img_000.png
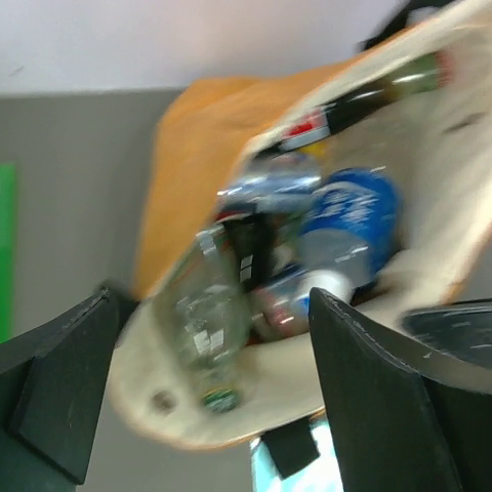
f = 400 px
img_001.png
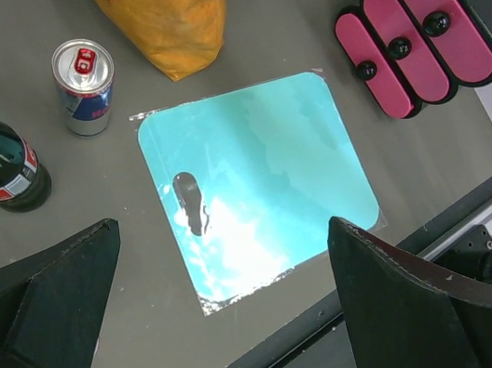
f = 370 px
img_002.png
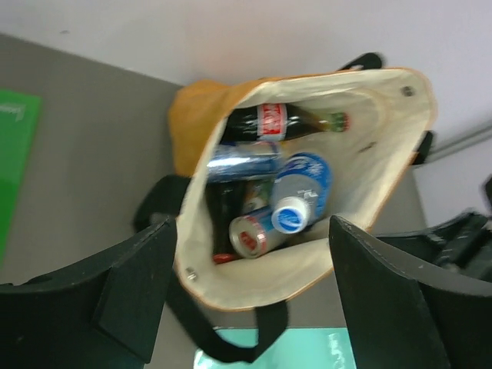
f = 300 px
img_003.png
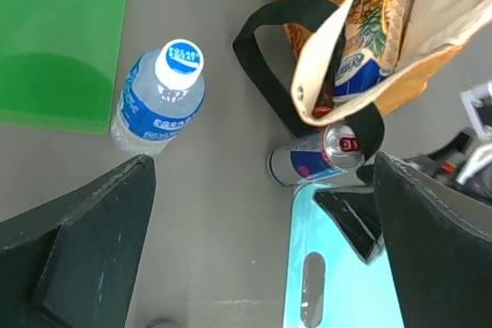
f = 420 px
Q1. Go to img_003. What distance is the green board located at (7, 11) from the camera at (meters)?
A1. 0.45 m, roughly.

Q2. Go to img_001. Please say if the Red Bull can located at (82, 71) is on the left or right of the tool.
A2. That's left.

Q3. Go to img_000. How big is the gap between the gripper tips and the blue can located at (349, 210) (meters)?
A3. I'd put it at 0.18 m.

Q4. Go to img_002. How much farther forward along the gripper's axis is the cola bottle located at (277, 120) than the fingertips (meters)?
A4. 0.26 m forward.

